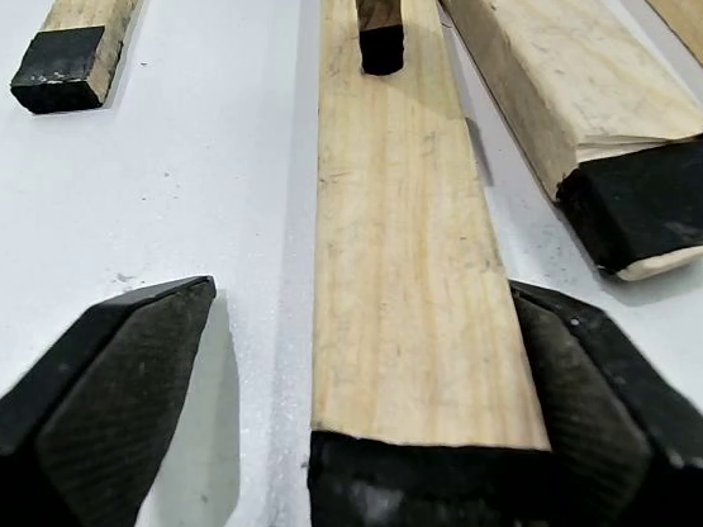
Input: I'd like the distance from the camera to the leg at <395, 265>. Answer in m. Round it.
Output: Maybe 0.08 metres.
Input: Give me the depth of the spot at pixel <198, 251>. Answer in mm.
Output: Roughly 114 millimetres from the viewpoint.
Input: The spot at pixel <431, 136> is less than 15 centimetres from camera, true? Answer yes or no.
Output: yes
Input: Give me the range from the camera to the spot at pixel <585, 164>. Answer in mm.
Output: I'd say 94 millimetres.
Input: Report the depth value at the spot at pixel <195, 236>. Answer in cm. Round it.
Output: Roughly 12 centimetres.
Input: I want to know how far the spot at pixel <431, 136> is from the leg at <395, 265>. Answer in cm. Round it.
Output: Straight line: 4 centimetres.
